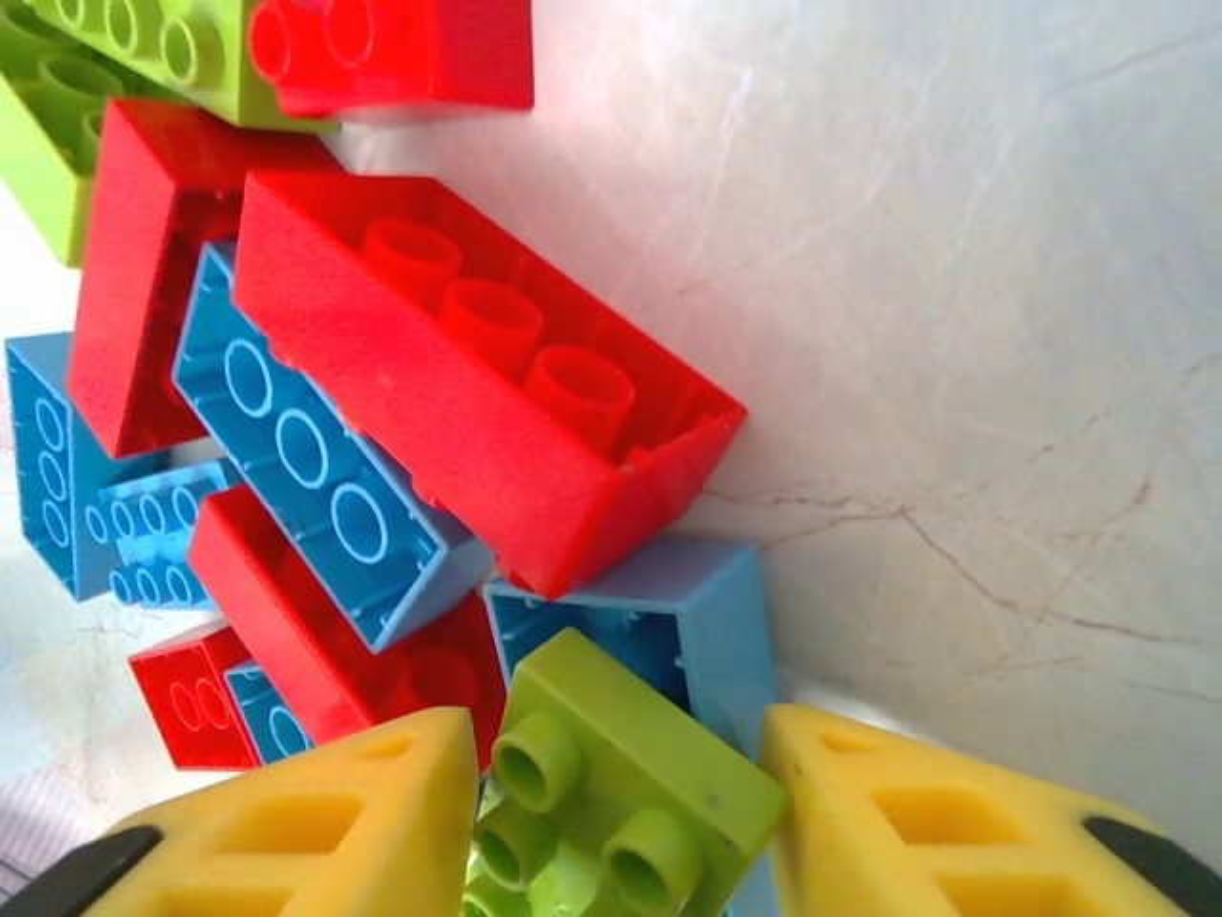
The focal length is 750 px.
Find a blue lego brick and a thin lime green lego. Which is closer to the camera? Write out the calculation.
Blue lego brick: pixel (396, 562), depth ≈ 11.8 cm
Thin lime green lego: pixel (631, 812), depth ≈ 8.1 cm
Compare the depths: 8.1 < 11.8
Closer to the camera: thin lime green lego
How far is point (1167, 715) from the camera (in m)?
0.079
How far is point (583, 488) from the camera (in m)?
0.077
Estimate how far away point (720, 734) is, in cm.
9.0
